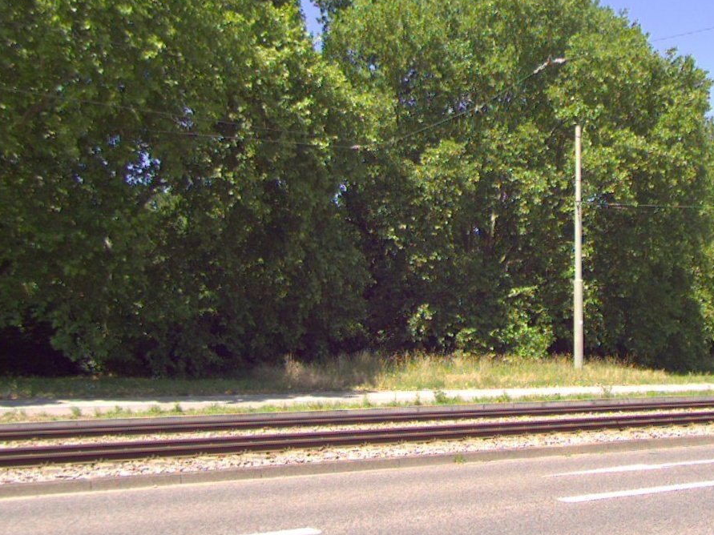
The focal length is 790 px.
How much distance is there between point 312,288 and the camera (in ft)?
94.2

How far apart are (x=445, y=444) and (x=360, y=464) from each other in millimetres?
1784

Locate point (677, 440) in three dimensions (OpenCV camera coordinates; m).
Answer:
(5.69, 2.93, 13.54)

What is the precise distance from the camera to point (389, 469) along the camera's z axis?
10.0 meters

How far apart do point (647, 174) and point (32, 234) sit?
2510 centimetres

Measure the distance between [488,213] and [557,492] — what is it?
39374 mm

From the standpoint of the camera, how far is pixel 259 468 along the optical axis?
9773mm

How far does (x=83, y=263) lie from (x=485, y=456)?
570 inches

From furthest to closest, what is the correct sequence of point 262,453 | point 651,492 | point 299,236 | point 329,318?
point 329,318, point 299,236, point 262,453, point 651,492

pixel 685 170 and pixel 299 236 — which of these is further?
pixel 685 170

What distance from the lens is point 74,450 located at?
449 inches

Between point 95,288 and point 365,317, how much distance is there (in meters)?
18.9

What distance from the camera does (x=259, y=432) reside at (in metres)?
12.7

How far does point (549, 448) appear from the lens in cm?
1205

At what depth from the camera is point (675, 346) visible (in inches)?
1669

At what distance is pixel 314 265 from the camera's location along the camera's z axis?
28636 mm

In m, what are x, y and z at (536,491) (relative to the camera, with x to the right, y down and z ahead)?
(1.98, 2.37, 8.44)

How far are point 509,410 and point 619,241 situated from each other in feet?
74.9

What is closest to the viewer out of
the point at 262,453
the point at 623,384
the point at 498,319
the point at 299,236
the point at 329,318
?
the point at 262,453

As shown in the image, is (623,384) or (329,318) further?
(329,318)

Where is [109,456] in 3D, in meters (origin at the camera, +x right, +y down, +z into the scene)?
(-3.18, 2.35, 10.19)

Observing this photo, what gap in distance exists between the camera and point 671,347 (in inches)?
1896

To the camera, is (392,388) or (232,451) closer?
(232,451)
